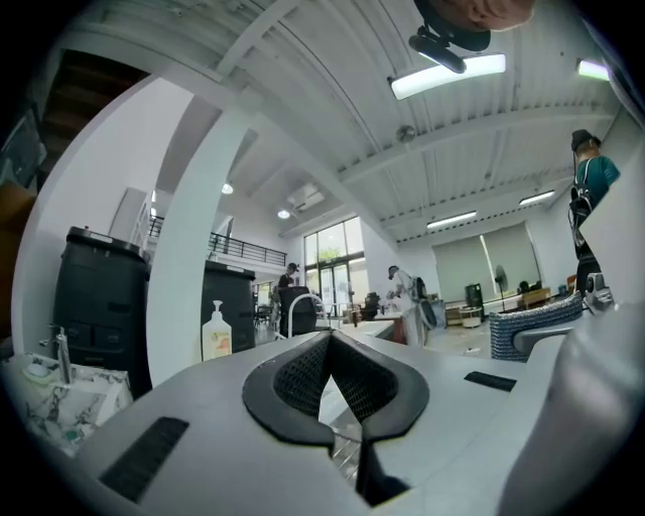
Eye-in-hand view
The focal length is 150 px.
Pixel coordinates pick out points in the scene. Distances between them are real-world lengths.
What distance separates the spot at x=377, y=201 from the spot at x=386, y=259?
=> Looks like 8.7 ft.
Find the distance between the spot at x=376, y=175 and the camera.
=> Maybe 7.2 ft.
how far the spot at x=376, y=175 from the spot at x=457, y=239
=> I get 11.9 ft.
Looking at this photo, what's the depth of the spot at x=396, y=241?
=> It's roughly 15.6 ft from the lens.
